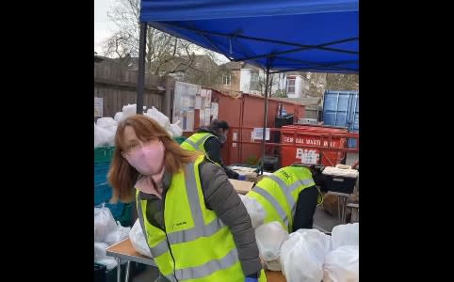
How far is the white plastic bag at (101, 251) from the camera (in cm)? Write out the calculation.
Endpoints: (98, 242), (98, 262)
Real size ≈ 17.9 cm
Size in pixels = 262 − 242 = 20 px
Focal length ≈ 360 px
Distance from the camera = focal length × real size ÷ size in pixels = 360 × 17.9 ÷ 20 = 322.2 cm
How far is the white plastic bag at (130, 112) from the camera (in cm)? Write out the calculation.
Endpoints: (122, 111), (136, 111)
Real size ≈ 17.0 cm
Size in pixels = 136 − 122 = 14 px
Distance from the camera = focal length × real size ÷ size in pixels = 360 × 17.0 ÷ 14 = 437.1 cm
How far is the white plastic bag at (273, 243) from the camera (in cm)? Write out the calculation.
Endpoints: (269, 222), (280, 271)
Real size ≈ 31.2 cm
Size in pixels = √((280 − 269)² + (271 − 222)²) = 50 px
Distance from the camera = focal length × real size ÷ size in pixels = 360 × 31.2 ÷ 50 = 224.6 cm
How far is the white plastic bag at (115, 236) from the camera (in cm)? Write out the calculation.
Endpoints: (104, 240), (130, 228)
Real size ≈ 27.0 cm
Size in pixels = √((130 − 104)² + (240 − 228)²) = 29 px
Distance from the camera = focal length × real size ÷ size in pixels = 360 × 27.0 ÷ 29 = 335.2 cm
